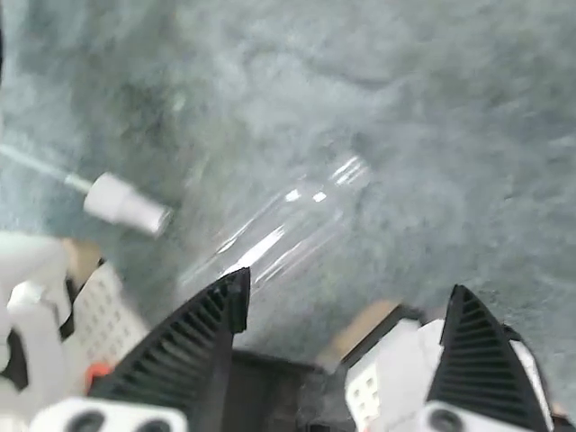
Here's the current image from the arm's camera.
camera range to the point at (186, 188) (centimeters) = 23
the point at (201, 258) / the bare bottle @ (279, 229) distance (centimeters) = 5
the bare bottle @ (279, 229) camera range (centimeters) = 23
